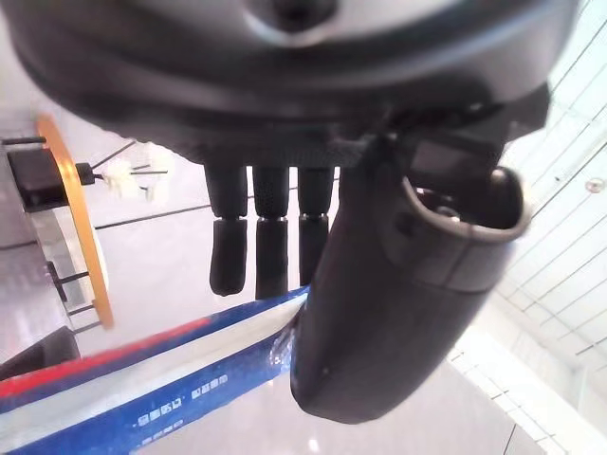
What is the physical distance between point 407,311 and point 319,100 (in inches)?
1.96

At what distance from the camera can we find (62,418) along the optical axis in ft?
0.235

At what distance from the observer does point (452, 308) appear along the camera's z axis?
6.4 cm

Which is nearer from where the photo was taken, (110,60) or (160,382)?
(110,60)

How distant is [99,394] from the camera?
0.076 m

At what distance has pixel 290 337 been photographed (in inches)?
4.16

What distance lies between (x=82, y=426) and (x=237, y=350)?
1.68 inches

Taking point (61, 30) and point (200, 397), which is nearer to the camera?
point (61, 30)

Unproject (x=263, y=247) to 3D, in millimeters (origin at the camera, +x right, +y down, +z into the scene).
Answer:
(-20, 5, 135)

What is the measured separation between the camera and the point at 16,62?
0.968ft

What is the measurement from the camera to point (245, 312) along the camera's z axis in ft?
0.328

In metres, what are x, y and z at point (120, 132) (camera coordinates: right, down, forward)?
(-0.043, -0.025, 0.066)

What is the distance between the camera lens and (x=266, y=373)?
0.335 feet

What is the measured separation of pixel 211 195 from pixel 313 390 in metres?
0.087

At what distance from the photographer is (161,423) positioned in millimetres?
80

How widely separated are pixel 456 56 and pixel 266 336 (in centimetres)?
9.3

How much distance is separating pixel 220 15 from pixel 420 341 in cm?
7.8

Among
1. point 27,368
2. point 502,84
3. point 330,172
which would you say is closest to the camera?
point 502,84

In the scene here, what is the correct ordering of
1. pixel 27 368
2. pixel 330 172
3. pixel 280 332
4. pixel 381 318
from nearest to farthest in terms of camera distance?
pixel 381 318 < pixel 280 332 < pixel 330 172 < pixel 27 368

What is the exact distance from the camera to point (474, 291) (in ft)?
0.202

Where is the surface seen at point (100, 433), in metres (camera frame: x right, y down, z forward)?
(-0.053, 0.050, 0.073)

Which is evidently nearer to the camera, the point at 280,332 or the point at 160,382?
the point at 160,382

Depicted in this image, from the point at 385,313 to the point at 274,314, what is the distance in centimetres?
4.7
